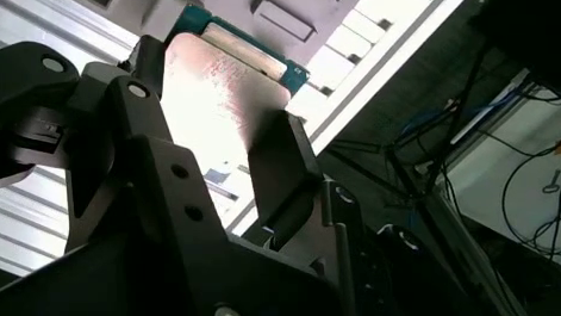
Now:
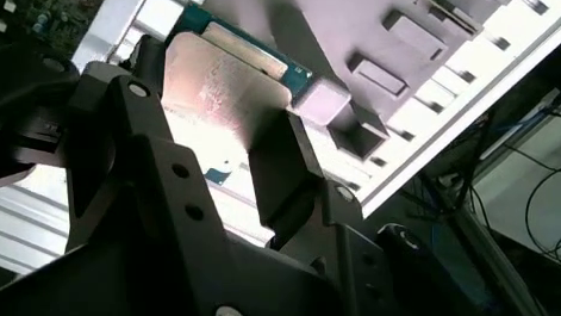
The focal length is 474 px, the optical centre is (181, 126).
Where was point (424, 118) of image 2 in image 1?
[341, 70]
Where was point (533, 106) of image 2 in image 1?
[503, 88]
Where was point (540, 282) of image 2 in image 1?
[520, 273]
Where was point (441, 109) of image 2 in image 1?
[358, 60]
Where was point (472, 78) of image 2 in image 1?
[388, 25]
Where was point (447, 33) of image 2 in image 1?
out of view
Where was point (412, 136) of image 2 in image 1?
[331, 91]
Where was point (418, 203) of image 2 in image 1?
[388, 188]
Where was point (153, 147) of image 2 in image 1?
on the gripper
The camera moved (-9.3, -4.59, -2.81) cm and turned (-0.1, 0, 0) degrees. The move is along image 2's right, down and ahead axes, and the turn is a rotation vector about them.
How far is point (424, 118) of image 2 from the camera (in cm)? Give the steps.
In image 1: (341, 70)
Lens distortion: small
Corrected for the turn = (341, 70) rotated by (0.1, 0, 0) degrees = (341, 69)
Parallax in x = 341 − 424 = -83 px
Pixels from centre = 341 − 181 = 160 px
Depth = (focal length × move right − pixels from centre × move ahead) / parallax = (474 × (-9.3) − 160 × (-2.81)) / (-83) = (-4408.2 − (-449.6)) / (-83) = -3958.6 / (-83) = 47.7 cm
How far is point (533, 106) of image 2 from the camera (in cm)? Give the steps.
In image 1: (503, 88)
Lens distortion: small
Corrected for the turn = (503, 88) rotated by (0.1, 0, 0) degrees = (503, 87)
Parallax in x = 503 − 533 = -30 px
Pixels from centre = 503 − 181 = 322 px
Depth = (focal length × move right − pixels from centre × move ahead) / parallax = (474 × (-9.3) − 322 × (-2.81)) / (-30) = (-4408.2 − (-904.82)) / (-30) = -3503.38 / (-30) = 116.8 cm
